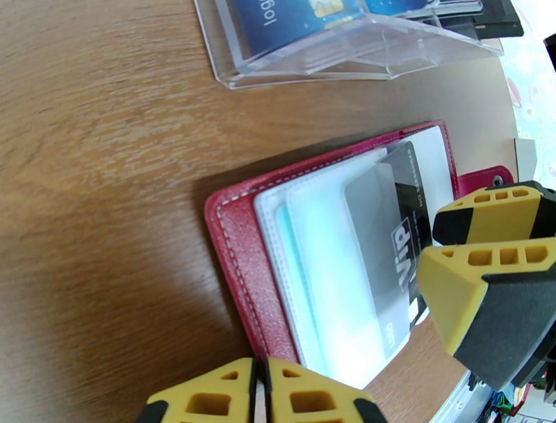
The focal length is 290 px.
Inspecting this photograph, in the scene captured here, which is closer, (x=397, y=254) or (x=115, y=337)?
(x=115, y=337)

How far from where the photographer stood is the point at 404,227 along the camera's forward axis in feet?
0.38

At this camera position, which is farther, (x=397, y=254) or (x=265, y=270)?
(x=397, y=254)

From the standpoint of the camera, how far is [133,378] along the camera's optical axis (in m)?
0.07

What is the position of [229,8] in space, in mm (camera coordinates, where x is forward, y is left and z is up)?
(72, 11, 65)

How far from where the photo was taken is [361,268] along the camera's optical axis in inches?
4.00

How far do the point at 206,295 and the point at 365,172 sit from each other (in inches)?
2.75

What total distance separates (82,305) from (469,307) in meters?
0.11

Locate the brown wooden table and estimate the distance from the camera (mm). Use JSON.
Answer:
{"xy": [104, 173], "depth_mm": 65}

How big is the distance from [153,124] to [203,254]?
38 millimetres

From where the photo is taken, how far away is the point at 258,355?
8.6 centimetres

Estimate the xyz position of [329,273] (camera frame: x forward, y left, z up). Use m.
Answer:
(0.094, -0.021, -0.017)

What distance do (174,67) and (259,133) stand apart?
33 mm

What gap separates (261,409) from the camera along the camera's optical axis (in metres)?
0.09

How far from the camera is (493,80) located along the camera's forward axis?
0.26m

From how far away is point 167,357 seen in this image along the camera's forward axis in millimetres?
76

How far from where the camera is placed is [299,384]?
0.229 feet

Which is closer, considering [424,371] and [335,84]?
[335,84]

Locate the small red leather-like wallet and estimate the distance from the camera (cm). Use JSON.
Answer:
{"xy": [235, 257], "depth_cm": 8.1}
